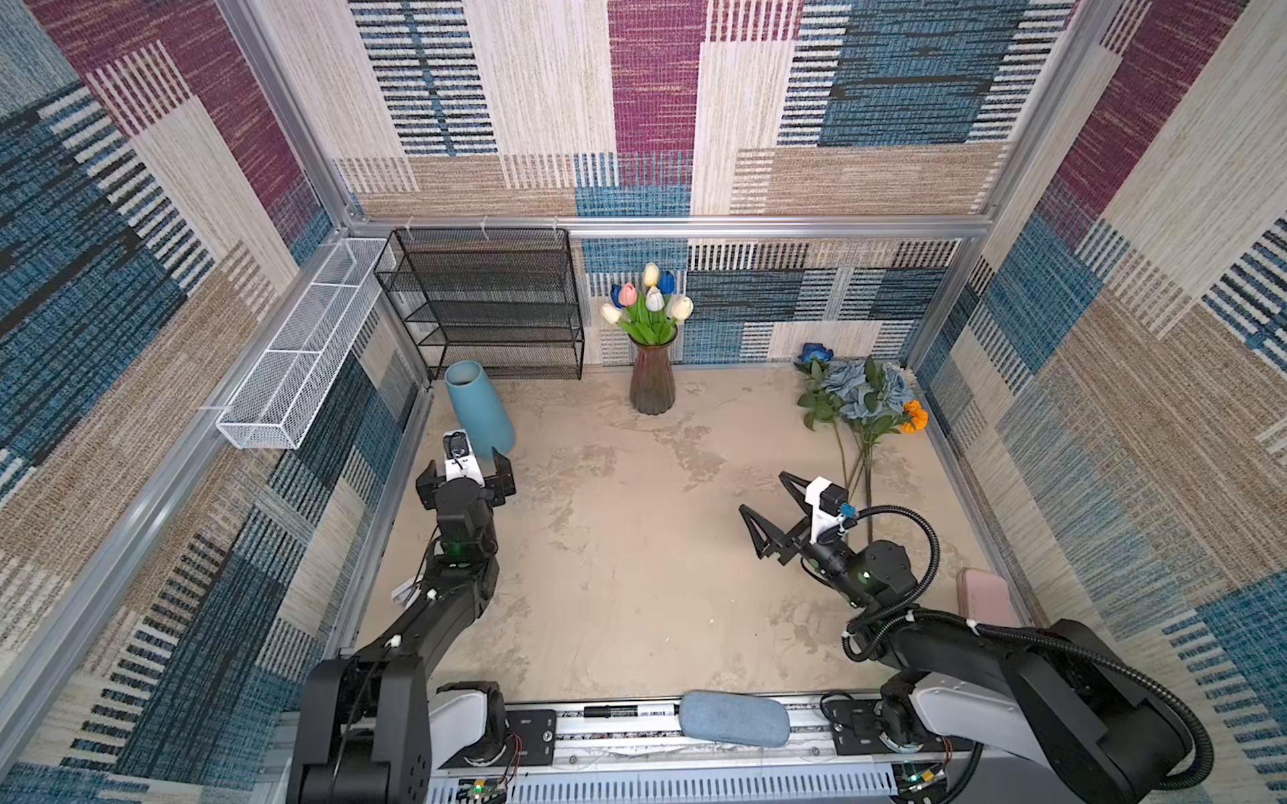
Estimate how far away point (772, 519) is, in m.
0.72
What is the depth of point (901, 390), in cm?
102.7
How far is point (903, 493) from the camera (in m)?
1.02
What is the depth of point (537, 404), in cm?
116.9
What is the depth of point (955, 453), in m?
1.13
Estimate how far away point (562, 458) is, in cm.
107.5
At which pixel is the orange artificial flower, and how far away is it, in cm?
(918, 419), 109.8 cm
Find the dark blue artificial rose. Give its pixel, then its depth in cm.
(812, 352), 121.0 cm
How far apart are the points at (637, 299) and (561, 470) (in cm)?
37.9
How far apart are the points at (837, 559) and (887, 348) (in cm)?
74.7
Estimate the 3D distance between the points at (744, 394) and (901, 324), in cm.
41.5
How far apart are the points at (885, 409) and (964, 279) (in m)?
0.33
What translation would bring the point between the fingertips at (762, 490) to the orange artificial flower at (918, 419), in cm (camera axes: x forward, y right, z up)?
31.5, 40.7, 10.7
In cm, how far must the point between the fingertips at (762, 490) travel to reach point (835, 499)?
14.4
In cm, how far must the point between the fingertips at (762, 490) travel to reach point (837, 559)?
14.4
